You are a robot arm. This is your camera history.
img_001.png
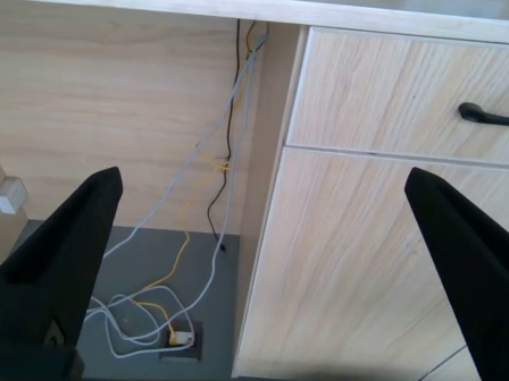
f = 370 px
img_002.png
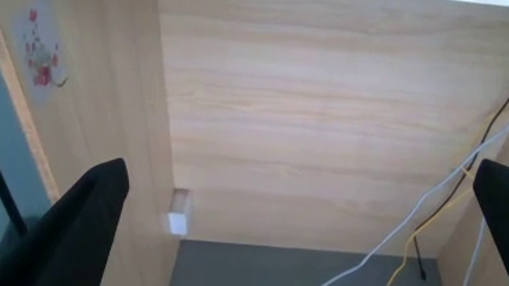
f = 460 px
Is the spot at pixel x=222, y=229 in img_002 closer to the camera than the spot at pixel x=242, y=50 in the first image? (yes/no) no
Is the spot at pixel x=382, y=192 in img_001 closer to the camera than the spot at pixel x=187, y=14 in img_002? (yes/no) yes
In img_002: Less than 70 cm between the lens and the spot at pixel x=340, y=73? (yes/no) no
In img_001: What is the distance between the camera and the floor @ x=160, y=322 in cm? 107 cm
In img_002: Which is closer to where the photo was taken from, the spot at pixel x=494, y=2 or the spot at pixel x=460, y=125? the spot at pixel x=494, y=2
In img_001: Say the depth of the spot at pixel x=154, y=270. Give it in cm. 117 cm
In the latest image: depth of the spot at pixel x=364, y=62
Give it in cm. 89 cm
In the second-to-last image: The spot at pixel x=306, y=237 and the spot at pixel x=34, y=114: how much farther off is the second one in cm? 46 cm
